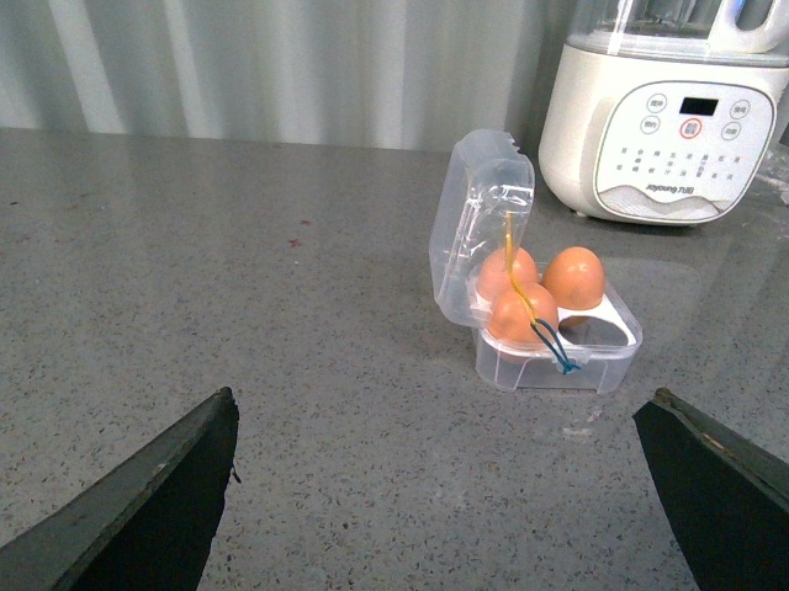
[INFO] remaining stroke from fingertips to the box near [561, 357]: 15.3 cm
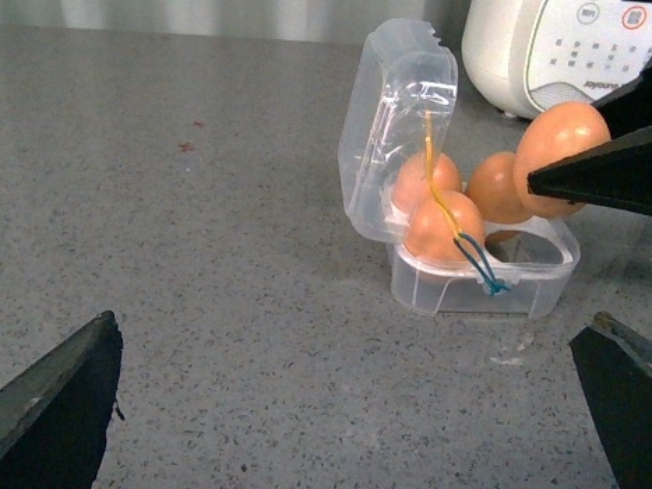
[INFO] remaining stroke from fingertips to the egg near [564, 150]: 15.3 cm
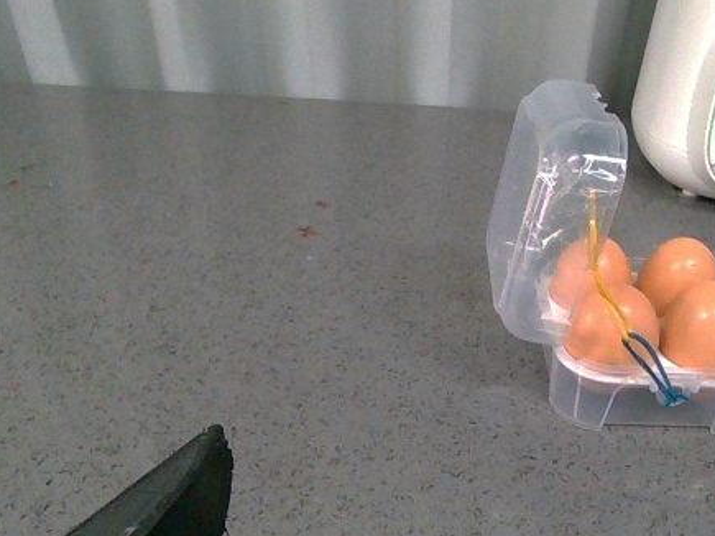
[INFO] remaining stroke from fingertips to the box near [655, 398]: 16.0 cm
